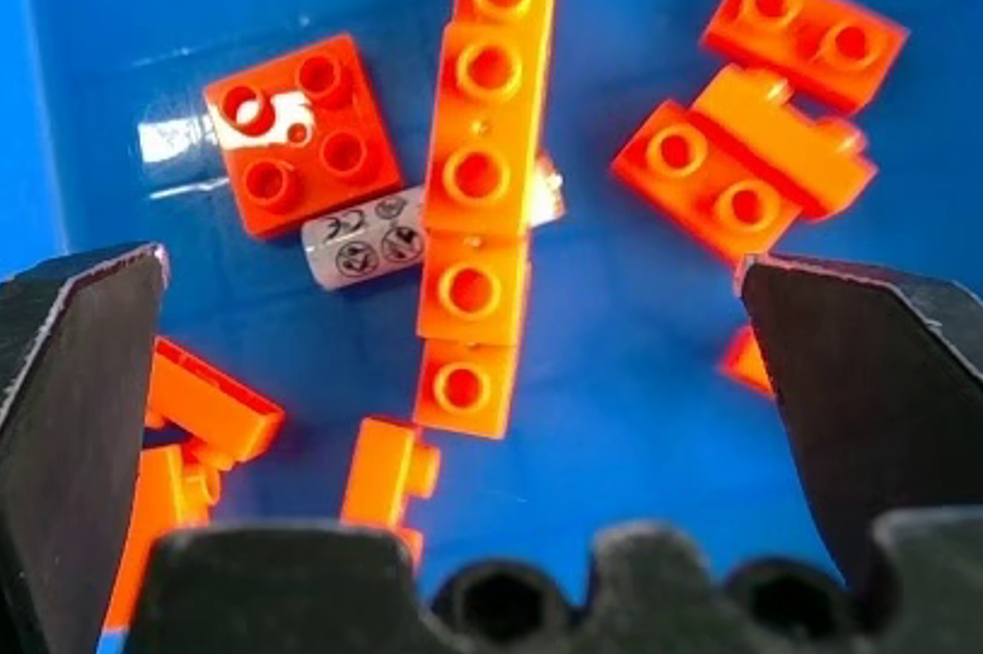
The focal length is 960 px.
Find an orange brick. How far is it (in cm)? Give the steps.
Position in the image: (300, 136)
Opposite edges: (226, 164), (376, 109)
Size in pixels = √((376 − 226)² + (164 − 109)²) = 160 px
Actual size ≈ 3.0 cm
Depth = focal length × actual size / size in pixels = 960 × 3.0 / 160 = 18.0 cm
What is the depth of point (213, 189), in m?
0.186
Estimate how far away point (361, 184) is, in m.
0.173
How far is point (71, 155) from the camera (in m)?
0.191
